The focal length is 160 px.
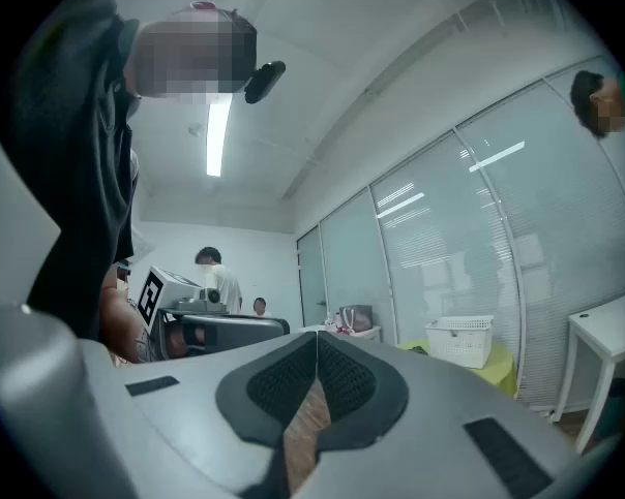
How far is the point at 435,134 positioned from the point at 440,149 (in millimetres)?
154

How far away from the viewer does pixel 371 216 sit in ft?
5.540

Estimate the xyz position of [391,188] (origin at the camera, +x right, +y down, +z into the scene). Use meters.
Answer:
(0.827, -0.644, 1.480)

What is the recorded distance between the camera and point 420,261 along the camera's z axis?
1.205 metres

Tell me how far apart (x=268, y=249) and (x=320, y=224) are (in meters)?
1.175

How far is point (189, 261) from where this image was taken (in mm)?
2335

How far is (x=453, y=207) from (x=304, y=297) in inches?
104.91

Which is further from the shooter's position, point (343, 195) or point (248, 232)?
point (248, 232)

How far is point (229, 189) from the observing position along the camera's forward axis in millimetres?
2980

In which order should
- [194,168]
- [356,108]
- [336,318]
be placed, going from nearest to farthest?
[336,318], [356,108], [194,168]

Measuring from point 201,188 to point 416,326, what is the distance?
13.328ft

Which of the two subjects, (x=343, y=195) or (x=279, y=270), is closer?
(x=343, y=195)

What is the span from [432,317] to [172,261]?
363.8 centimetres

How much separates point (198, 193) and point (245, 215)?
1.096m

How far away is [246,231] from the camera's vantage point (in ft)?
9.613

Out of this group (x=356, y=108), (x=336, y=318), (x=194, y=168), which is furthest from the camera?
(x=194, y=168)

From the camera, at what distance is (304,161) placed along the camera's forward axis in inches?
96.93

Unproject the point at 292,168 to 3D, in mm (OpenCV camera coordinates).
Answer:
(-368, -1464, 2653)

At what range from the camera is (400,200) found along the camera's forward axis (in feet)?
4.568

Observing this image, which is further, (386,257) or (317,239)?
(317,239)

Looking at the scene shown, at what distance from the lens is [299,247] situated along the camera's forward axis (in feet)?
10.575

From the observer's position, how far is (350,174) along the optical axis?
79.15 inches

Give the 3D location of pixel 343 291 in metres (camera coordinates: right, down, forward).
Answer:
(0.407, 0.567, 2.024)
